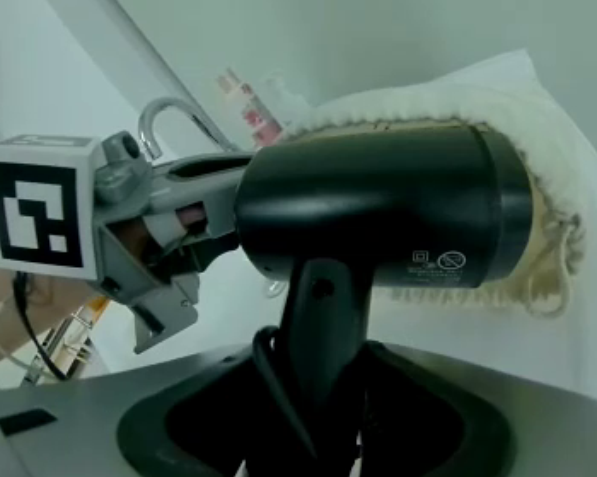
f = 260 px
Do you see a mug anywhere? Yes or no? no
What depth does the camera see the surface at 118,256 at? Tell me briefly. I'd say 133 millimeters.
i need the depth for the surface at 115,40
Tell me briefly. Its depth is about 515 millimeters.
